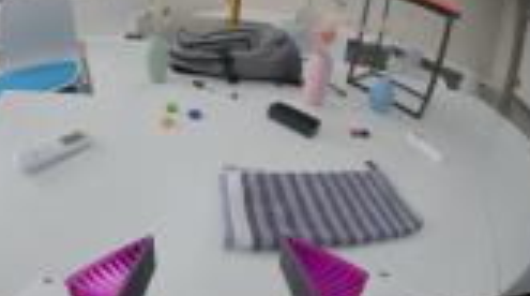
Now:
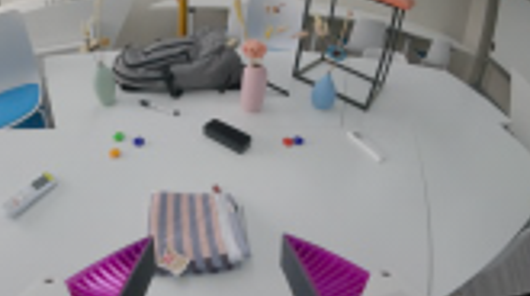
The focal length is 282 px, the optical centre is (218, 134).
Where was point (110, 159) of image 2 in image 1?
[161, 127]
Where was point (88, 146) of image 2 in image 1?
[134, 113]
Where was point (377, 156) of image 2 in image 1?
[439, 155]
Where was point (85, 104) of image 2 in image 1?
[131, 78]
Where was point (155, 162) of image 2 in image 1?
[215, 135]
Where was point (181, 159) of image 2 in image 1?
[244, 135]
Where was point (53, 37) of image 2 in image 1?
[94, 26]
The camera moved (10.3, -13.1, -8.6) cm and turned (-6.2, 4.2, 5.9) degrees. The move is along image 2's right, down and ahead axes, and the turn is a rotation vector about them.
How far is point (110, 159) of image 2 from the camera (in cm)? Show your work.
In image 1: (161, 127)
Lens distortion: too large to triangulate
Estimated depth ≈ 68.9 cm
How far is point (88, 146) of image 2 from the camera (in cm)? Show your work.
In image 1: (134, 113)
Lens distortion: too large to triangulate
Estimated depth ≈ 72.3 cm
